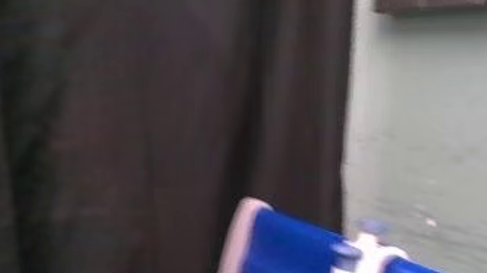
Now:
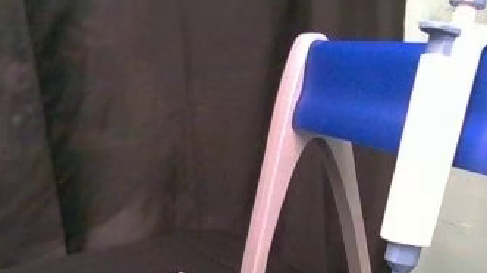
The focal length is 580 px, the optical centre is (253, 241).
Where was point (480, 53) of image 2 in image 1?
[381, 268]
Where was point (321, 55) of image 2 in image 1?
[264, 224]
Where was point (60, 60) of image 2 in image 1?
[34, 179]
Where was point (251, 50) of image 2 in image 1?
[208, 164]
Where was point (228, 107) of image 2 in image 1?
[186, 214]
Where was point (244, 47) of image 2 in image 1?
[202, 162]
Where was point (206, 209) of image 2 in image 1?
out of view
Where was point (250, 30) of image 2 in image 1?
[207, 147]
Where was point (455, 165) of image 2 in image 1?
out of view
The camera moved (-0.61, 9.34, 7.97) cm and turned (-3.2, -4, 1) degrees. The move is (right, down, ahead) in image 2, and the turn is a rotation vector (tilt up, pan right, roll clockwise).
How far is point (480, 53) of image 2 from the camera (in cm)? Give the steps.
In image 1: (381, 268)
Lens distortion: small
With the camera's turn undone = (381, 268) rotated by (3.2, 4, -1) degrees = (424, 233)
Shift in y = 233 - 53 = 180 px
Pixels from centre = 233 - 241 = -8 px
Depth = (focal length * move down - pixels from centre * move ahead) / shift = (580 * 9.34 - (-8) * 7.97) / 180 = (5417.2 - (-63.76)) / 180 = 5480.96 / 180 = 30.4 cm
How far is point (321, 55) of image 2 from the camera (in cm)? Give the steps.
In image 1: (264, 224)
Lens distortion: small
With the camera's turn undone = (264, 224) rotated by (3.2, 4, -1) degrees = (304, 191)
Shift in y = 191 - 55 = 136 px
Pixels from centre = 191 - 241 = -50 px
Depth = (focal length * move down - pixels from centre * move ahead) / shift = (580 * 9.34 - (-50) * 7.97) / 136 = (5417.2 - (-398.5)) / 136 = 5815.7 / 136 = 42.8 cm
